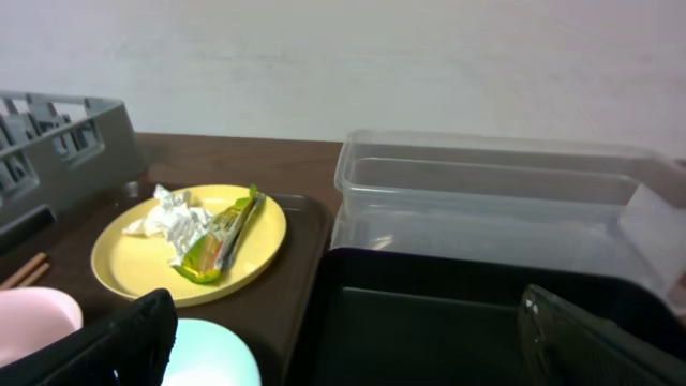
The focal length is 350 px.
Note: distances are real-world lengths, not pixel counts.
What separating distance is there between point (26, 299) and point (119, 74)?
1.552ft

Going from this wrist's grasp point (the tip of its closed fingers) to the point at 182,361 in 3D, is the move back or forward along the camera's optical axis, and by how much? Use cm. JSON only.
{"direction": "forward", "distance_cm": 14.2}

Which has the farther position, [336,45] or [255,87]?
[255,87]

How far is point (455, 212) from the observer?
34.2 cm

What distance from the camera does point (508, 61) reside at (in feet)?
1.75

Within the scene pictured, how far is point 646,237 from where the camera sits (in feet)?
1.12

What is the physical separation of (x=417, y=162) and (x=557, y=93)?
0.33 metres

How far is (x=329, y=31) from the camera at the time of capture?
1.752 ft

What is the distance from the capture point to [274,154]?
0.57m

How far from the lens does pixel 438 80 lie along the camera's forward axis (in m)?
0.56

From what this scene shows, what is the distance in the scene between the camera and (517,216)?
1.237 feet

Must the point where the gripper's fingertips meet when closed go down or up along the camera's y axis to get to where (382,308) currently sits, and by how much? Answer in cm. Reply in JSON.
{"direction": "down", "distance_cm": 6.7}

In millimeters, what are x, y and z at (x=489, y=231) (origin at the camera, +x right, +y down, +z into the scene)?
(169, 45, 392)

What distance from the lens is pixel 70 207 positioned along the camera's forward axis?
403 mm

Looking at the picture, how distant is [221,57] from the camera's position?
567 mm

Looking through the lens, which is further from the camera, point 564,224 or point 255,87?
point 255,87

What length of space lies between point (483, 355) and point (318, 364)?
0.13 meters

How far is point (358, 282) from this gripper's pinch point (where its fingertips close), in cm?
22.9

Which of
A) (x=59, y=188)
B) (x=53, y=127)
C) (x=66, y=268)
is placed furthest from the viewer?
(x=53, y=127)

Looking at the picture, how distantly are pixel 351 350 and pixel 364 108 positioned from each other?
415mm

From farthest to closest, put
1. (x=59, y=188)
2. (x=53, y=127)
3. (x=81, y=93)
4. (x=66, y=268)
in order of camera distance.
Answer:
1. (x=81, y=93)
2. (x=53, y=127)
3. (x=59, y=188)
4. (x=66, y=268)

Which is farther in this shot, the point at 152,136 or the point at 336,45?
the point at 152,136

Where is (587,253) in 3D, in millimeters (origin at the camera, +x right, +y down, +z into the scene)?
(263, 66, 365)

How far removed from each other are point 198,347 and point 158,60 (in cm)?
51.8

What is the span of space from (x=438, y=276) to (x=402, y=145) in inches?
5.97

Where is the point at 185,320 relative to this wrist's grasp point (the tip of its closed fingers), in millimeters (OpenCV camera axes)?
(-104, 52, 139)

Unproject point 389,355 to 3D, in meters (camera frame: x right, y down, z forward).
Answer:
(0.038, 0.126, 0.265)
